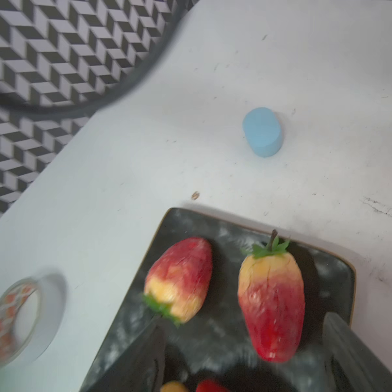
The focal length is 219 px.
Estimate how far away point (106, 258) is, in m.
0.272
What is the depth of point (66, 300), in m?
0.265
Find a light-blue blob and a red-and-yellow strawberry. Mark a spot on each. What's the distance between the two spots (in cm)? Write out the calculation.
Light-blue blob: at (262, 133), depth ≈ 25.0 cm
Red-and-yellow strawberry: at (272, 298), depth ≈ 15.2 cm
Offset across the image ≈ 13.4 cm
Depth offset = 25.0 - 15.2 = 9.8 cm
Total distance = sqrt(offset across the image^2 + depth offset^2) = sqrt(13.4^2 + 9.8^2) = 16.6 cm
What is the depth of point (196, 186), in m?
0.275
